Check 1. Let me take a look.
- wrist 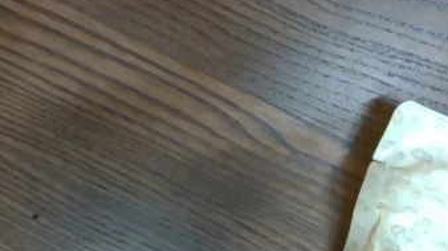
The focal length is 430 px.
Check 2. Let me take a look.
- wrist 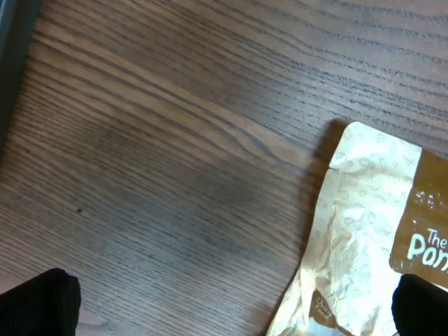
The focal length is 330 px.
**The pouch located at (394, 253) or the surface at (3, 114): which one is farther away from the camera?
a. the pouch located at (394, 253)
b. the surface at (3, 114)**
b

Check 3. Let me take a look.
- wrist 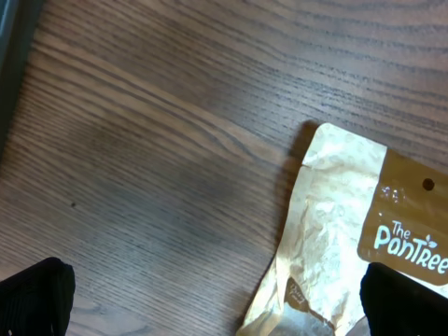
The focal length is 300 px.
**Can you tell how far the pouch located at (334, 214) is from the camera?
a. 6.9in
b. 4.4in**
a

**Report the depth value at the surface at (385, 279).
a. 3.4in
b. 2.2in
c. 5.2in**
a

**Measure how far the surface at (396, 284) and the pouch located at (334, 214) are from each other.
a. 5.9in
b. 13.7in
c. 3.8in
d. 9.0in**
c

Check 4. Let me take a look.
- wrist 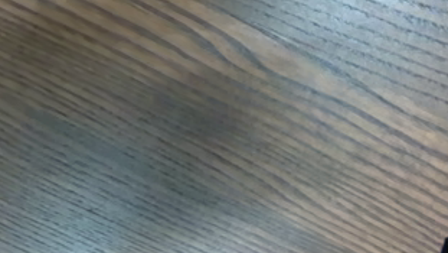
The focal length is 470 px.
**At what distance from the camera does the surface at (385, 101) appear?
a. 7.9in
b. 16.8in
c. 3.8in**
a

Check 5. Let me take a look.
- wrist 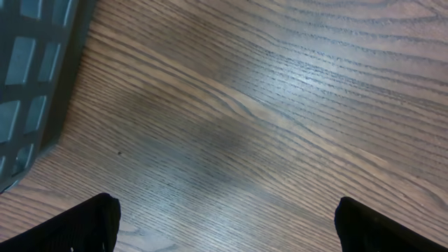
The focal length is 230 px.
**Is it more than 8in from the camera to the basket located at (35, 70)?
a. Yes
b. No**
b

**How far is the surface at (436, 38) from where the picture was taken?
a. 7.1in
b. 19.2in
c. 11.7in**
a

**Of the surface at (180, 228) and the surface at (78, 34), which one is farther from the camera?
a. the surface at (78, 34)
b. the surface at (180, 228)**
b

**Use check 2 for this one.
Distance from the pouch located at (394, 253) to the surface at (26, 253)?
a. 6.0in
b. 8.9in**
b

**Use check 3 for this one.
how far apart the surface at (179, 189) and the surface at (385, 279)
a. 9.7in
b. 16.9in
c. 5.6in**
c

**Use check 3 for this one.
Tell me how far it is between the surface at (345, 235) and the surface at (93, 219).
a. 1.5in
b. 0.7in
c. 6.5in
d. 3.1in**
c

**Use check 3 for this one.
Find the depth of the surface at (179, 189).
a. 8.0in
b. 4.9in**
a

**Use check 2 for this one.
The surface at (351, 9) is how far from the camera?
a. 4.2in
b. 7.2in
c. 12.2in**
b

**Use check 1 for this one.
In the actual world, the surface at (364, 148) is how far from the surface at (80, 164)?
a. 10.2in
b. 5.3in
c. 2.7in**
b

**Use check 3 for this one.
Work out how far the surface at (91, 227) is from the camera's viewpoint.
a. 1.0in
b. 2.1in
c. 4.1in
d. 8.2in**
d

